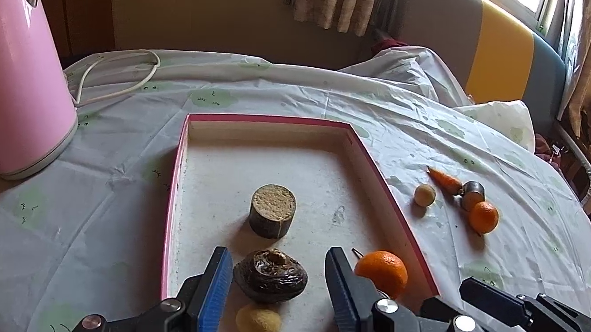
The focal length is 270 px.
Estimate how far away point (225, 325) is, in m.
0.161
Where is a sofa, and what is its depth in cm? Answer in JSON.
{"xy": [484, 45], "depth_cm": 81.4}
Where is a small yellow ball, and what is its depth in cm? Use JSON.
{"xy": [258, 322], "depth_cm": 14.7}
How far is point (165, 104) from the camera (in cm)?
33.7
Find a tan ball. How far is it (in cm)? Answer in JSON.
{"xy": [425, 194], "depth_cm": 26.8}
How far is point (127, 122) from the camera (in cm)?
30.1
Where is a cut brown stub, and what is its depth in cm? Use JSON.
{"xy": [273, 211], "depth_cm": 20.5}
